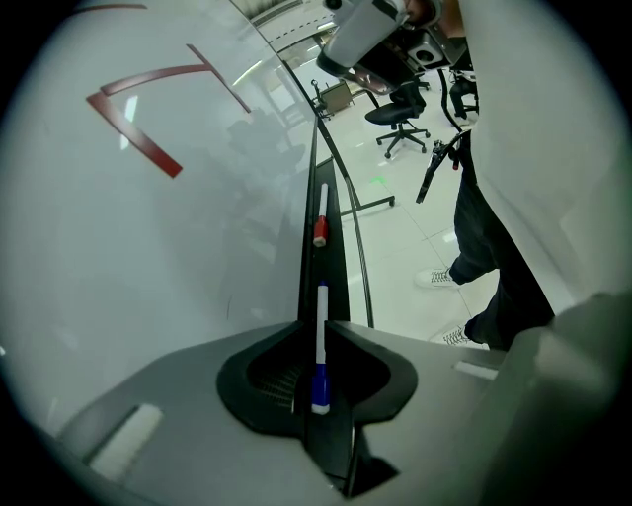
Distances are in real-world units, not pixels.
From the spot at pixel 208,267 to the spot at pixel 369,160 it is 202.8 cm.
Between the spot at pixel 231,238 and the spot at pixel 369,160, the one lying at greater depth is the spot at pixel 369,160.
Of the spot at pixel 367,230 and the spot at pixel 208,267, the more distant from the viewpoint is the spot at pixel 367,230.
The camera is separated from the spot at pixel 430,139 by 133.6 cm.
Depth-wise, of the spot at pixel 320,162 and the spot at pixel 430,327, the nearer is the spot at pixel 320,162.
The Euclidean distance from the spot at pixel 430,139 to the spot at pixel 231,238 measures 236.3 cm.
